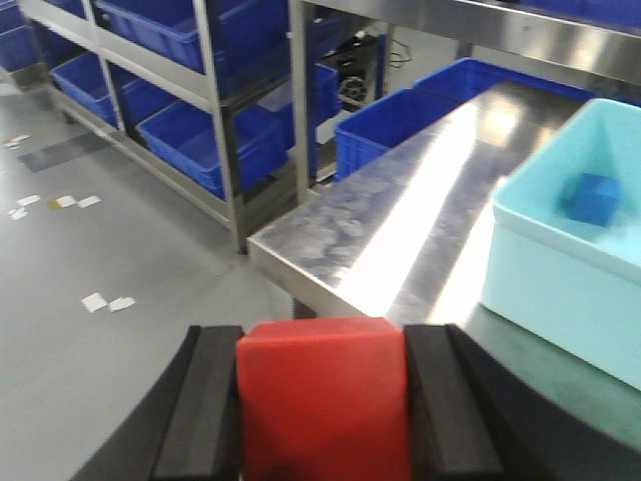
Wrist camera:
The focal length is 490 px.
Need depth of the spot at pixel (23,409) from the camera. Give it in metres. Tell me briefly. 1.18 m from the camera.
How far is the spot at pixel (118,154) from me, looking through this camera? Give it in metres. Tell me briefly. 2.12 m.
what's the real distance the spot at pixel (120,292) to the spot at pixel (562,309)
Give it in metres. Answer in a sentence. They're about 1.39 m apart.
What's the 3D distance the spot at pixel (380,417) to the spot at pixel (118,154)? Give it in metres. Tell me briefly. About 2.23 m apart.
